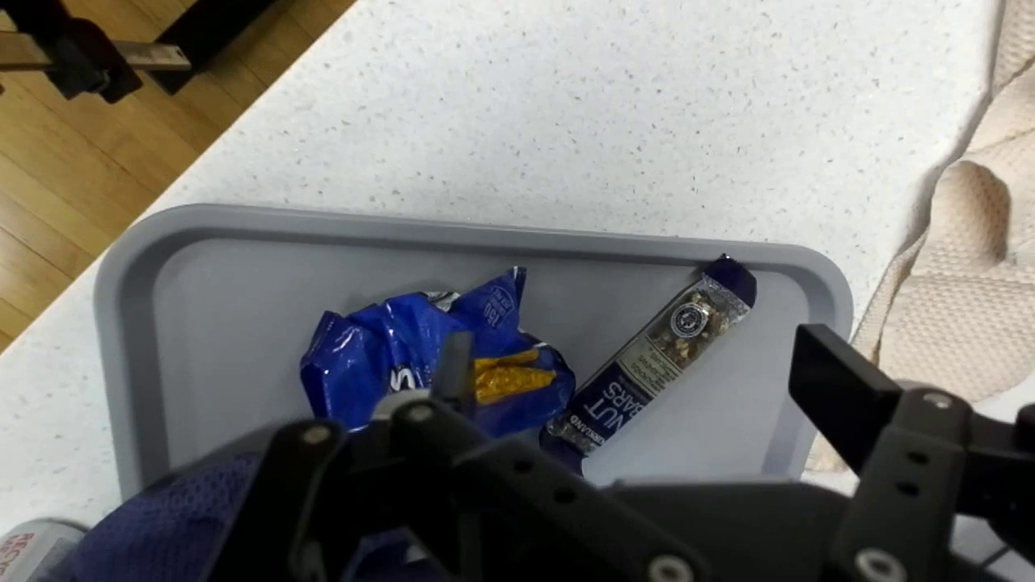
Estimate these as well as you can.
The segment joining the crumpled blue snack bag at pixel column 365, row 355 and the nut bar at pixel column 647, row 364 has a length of 16cm.
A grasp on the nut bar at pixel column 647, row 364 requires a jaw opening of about 3cm.
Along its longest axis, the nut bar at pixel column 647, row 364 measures 14cm.
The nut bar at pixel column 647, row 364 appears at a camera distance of 34cm.
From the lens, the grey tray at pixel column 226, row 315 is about 31cm away.
